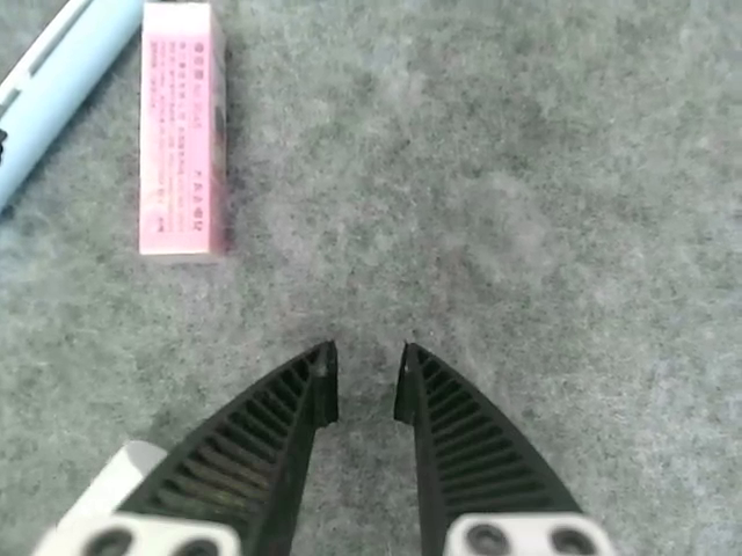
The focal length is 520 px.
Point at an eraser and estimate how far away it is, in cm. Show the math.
Pixel: (180, 129)
Opposite edges: (140, 131), (226, 132)
Span in the image = sqrt((226 - 140)^2 + (132 - 131)^2) = 86 px
Physical span: about 1.9 cm
Distance = focal length * physical span / span in the image = 520 * 1.9 / 86 = 11.5 cm
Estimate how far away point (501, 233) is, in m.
0.142
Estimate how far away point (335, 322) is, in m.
0.135
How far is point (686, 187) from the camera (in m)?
0.150
